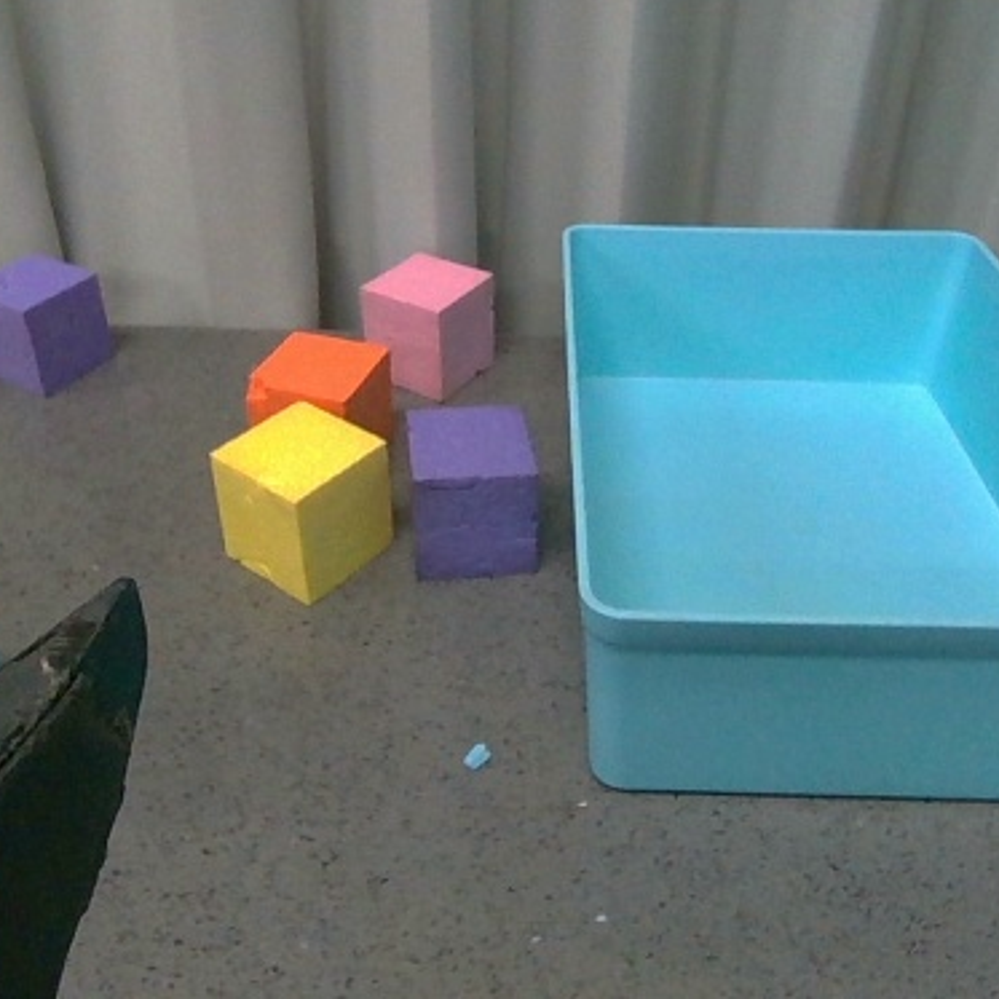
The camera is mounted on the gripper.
In the photo, the yellow foam cube located at (303, 478) is found to the left of the gripper.
The estimated depth of the yellow foam cube located at (303, 478) from the camera is 47.6 centimetres.
